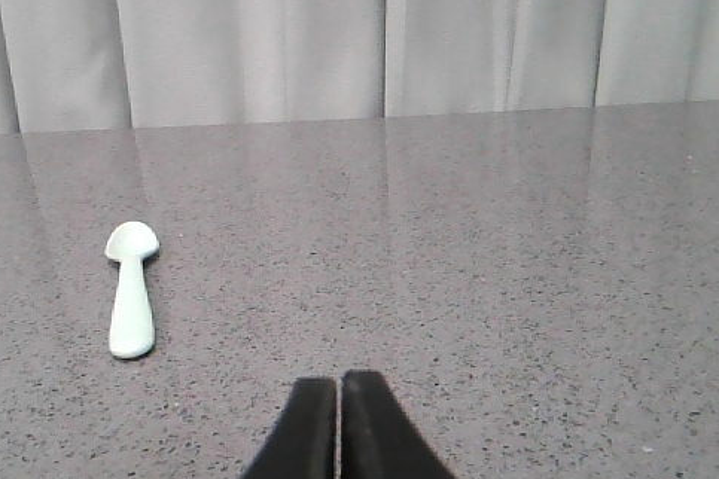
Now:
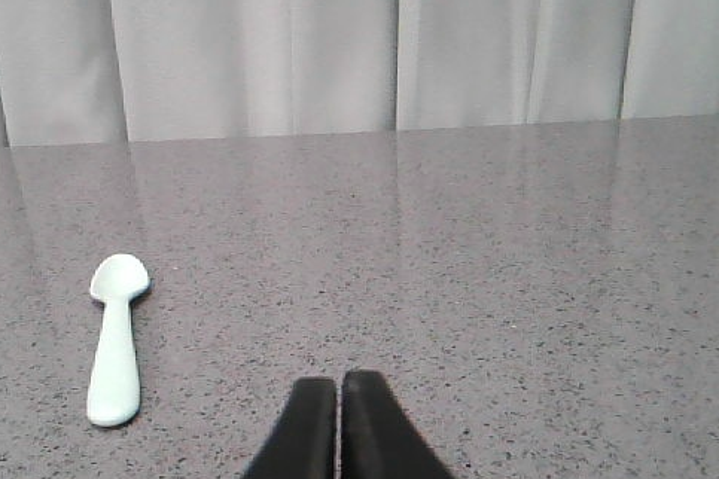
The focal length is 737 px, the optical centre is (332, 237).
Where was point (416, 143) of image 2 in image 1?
[402, 128]
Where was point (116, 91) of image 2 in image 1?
[121, 80]
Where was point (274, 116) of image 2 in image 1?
[270, 104]
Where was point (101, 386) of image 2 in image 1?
[121, 327]
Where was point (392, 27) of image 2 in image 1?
[380, 20]
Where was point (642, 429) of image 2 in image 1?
[587, 355]
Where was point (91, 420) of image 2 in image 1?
[113, 353]
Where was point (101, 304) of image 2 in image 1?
[117, 263]
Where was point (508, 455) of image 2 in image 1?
[471, 377]
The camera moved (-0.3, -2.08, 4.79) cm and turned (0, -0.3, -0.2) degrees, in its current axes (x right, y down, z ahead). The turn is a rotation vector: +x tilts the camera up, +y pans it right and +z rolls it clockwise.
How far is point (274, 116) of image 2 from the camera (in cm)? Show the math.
In image 1: (270, 104)
Lens distortion: small
With the camera's turn undone = (270, 104) rotated by (0, 0.3, 0.2) degrees = (274, 104)
Parallax in y = 104 - 116 = -12 px
Pixels from centre = 104 - 237 = -133 px
Depth = (focal length · move down - pixels from centre · move ahead) / parallax = (737 · (-2.08) - (-133) · 4.79) / (-12) = (-1532.96 - (-637.07)) / (-12) = -895.89 / (-12) = 74.7 cm
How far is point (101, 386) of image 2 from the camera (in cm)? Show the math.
In image 1: (121, 327)
Lens distortion: small
With the camera's turn undone = (121, 327) rotated by (0, 0.3, 0.2) degrees = (125, 326)
Parallax in y = 326 - 386 = -60 px
Pixels from centre = 326 - 237 = 89 px
Depth = (focal length · move down - pixels from centre · move ahead) / parallax = (737 · (-2.08) - 89 · 4.79) / (-60) = (-1532.96 - 426.31) / (-60) = -1959.27 / (-60) = 32.7 cm
